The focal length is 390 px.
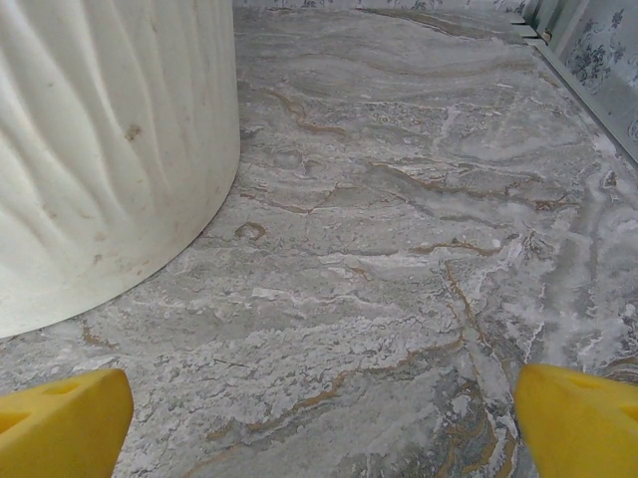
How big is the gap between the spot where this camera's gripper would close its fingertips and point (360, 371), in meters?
0.06

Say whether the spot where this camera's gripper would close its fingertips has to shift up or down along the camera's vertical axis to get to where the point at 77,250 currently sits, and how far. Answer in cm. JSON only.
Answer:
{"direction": "up", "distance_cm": 3.2}

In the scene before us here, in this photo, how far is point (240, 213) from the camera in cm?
20.0

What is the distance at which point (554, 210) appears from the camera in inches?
8.34

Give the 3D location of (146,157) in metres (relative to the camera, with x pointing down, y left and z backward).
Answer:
(-0.026, 0.055, -0.123)

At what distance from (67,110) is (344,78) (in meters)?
0.22

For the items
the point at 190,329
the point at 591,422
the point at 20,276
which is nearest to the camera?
the point at 591,422

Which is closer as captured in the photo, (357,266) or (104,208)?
(104,208)

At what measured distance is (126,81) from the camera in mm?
102

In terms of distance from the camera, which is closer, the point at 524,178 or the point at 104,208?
the point at 104,208

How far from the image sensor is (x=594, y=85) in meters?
0.37

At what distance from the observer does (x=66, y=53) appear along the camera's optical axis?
3.39 inches

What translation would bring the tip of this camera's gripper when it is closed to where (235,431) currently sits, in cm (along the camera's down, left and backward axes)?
(3.3, 3.1, -4.5)

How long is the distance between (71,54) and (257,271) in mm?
112

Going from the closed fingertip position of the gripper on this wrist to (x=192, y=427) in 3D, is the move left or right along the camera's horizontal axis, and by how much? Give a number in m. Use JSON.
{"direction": "left", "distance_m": 0.047}

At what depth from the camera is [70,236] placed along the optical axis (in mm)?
119

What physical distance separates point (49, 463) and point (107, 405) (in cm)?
1.7

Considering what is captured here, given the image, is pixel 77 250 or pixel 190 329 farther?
pixel 190 329

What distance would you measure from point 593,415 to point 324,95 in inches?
9.65

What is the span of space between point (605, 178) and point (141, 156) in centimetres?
25.2

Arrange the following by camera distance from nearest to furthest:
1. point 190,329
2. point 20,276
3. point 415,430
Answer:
point 20,276 < point 415,430 < point 190,329

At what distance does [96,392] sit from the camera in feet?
0.26

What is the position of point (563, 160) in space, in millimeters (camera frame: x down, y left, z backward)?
(-49, -150, -238)

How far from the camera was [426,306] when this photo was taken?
0.17 meters

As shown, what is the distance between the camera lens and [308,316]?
0.547 ft

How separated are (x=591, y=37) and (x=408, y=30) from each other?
0.19 m

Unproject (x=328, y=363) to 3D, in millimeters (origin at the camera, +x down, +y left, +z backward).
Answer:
(49, -3, -154)
